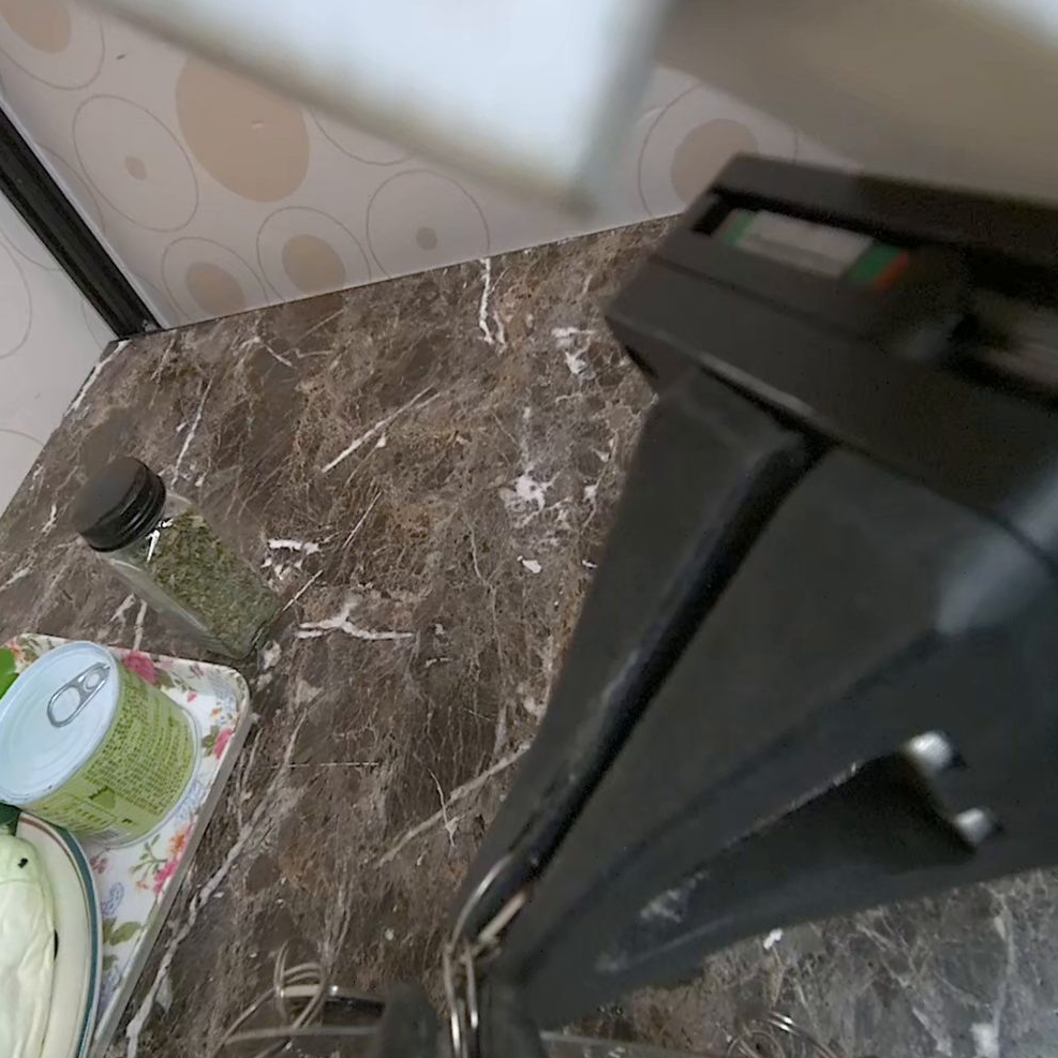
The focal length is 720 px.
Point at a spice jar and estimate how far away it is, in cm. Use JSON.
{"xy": [144, 527], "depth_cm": 32.5}
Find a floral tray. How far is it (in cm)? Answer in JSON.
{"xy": [136, 872], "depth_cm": 34.1}
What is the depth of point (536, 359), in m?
0.433
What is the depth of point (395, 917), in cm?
28.9
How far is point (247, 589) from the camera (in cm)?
38.2
